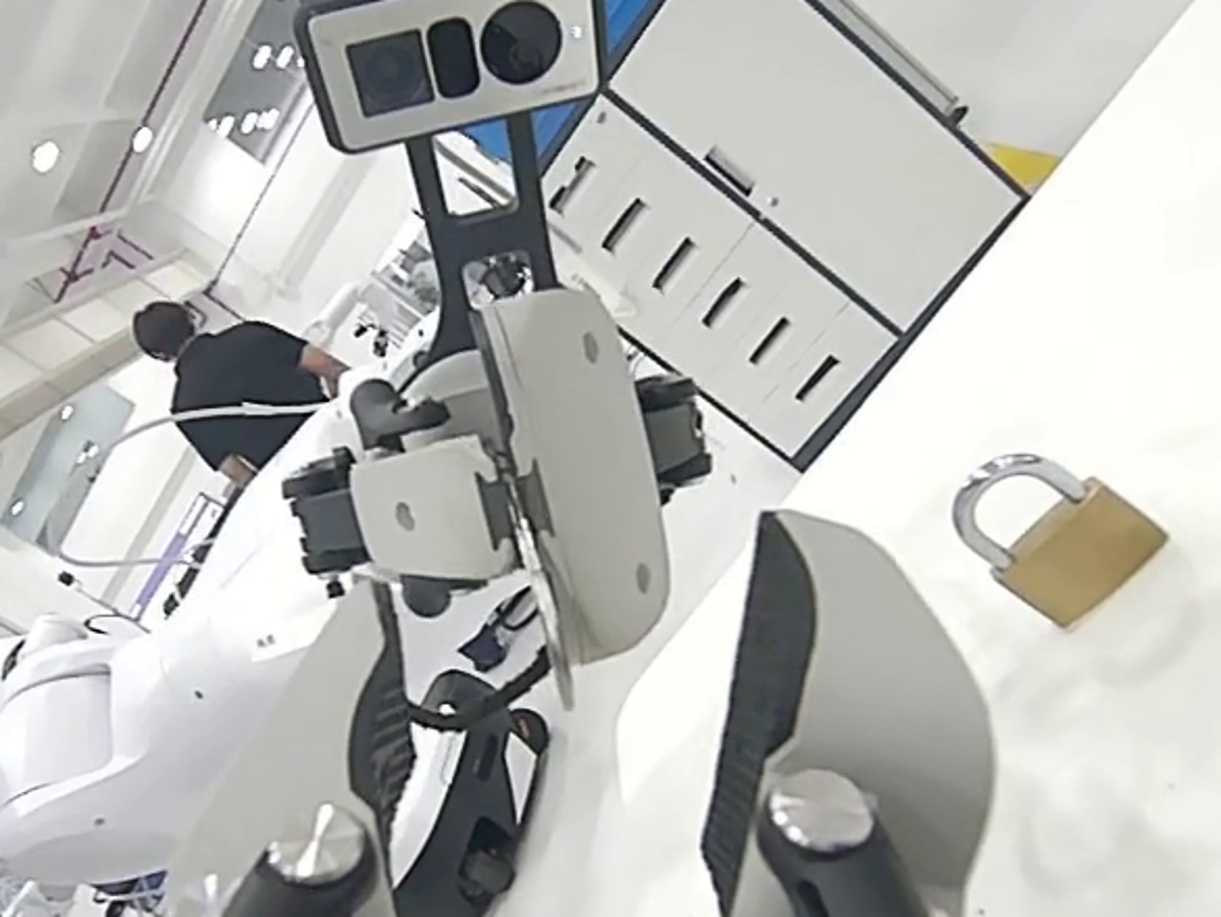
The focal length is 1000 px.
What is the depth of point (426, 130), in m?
0.226
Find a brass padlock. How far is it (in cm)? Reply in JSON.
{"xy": [1092, 538], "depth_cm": 31.0}
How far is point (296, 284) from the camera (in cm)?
594.8
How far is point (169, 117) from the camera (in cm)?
621.5
